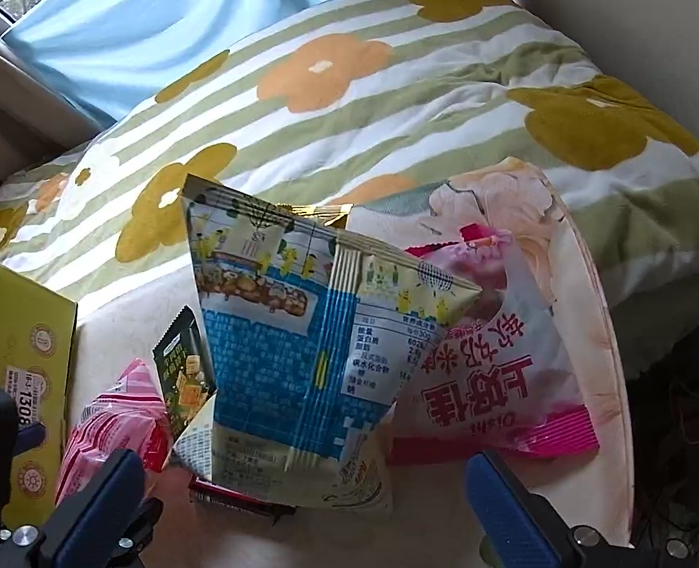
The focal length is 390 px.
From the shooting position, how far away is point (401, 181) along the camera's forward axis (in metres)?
0.43

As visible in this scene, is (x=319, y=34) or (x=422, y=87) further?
(x=319, y=34)

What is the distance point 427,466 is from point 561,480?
6.6cm

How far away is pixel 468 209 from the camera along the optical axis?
8.73 inches

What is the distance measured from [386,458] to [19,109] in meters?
1.65

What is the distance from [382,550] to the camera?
14.8 cm

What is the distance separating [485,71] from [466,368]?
0.59 metres

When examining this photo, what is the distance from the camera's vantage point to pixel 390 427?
0.14m

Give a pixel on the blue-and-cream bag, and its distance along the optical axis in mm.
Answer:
[302,368], 111 mm

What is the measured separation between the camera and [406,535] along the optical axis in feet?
0.49

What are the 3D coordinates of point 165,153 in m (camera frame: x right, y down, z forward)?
(-0.403, -0.313, 0.768)

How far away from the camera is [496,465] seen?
3.54 inches

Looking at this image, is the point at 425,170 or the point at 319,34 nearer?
the point at 425,170

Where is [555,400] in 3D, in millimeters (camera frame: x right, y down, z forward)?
(97, 49, 153)

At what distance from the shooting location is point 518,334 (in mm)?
161

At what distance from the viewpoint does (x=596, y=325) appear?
0.511 feet

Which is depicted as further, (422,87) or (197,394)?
(422,87)

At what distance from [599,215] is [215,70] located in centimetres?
94.1
